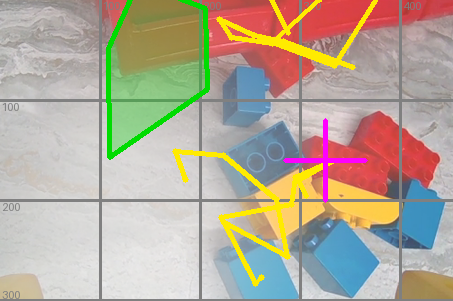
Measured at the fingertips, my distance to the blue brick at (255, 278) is 119 mm.
